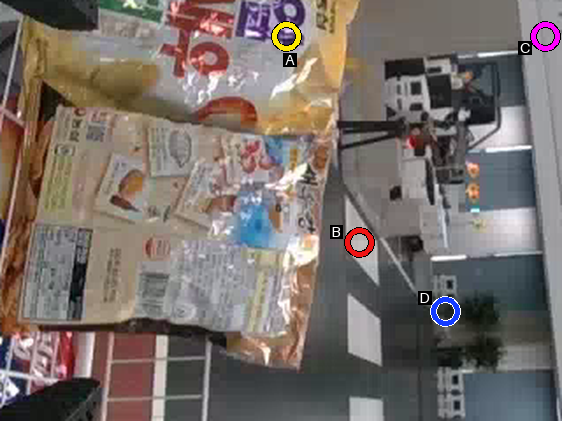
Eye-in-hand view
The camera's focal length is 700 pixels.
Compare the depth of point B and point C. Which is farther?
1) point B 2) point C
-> 1) point B
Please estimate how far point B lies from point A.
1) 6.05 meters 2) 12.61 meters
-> 1) 6.05 meters
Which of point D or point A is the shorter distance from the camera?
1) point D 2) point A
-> 2) point A
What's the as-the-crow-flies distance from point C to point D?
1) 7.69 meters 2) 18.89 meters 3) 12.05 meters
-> 1) 7.69 meters
